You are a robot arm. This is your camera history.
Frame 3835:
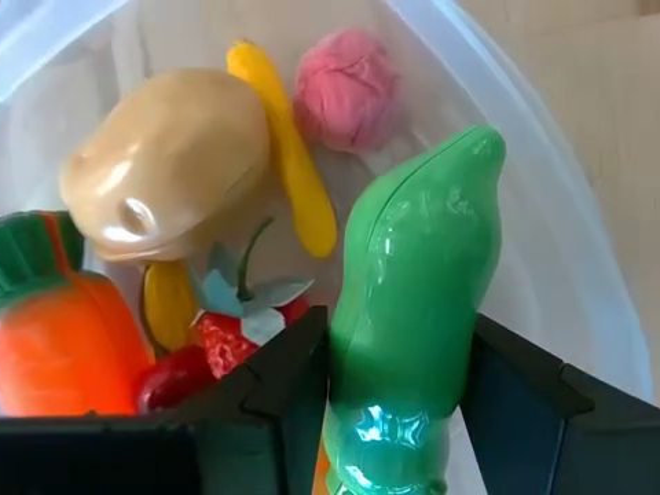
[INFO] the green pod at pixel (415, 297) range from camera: 78 mm
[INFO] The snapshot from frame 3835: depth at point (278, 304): 124 mm
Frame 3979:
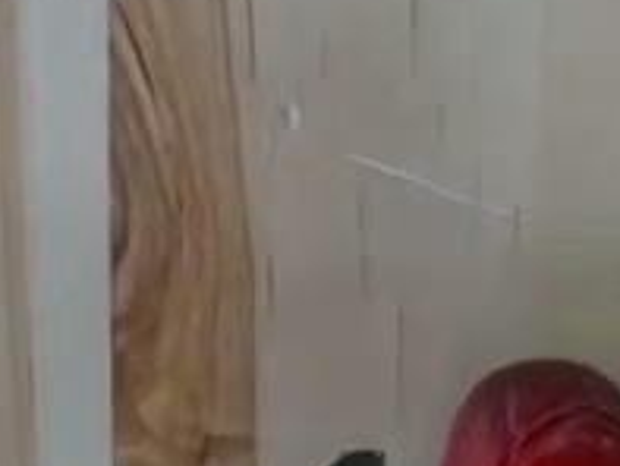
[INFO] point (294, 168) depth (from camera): 109 mm
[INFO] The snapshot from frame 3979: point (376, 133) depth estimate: 108 mm
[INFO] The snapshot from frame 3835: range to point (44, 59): 159 mm
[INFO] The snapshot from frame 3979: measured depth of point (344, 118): 108 mm
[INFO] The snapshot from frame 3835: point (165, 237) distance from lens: 117 mm
